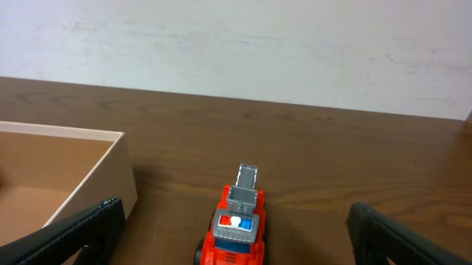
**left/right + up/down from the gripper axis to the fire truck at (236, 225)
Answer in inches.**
The gripper should go 0.1 inches right and 3.6 inches down.

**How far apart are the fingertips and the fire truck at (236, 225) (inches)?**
Distance is 4.9 inches.

